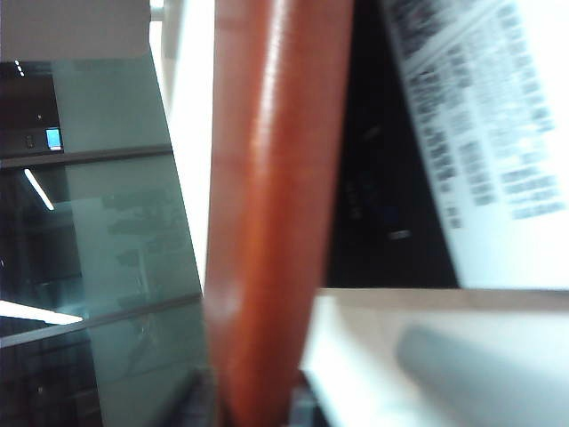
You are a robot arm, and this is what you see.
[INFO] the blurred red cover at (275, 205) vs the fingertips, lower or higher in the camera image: higher
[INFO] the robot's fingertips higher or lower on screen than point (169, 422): higher
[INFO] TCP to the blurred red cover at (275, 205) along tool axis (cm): 2.0
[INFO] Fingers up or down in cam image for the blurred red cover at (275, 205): up
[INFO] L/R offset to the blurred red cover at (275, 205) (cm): right 0.5
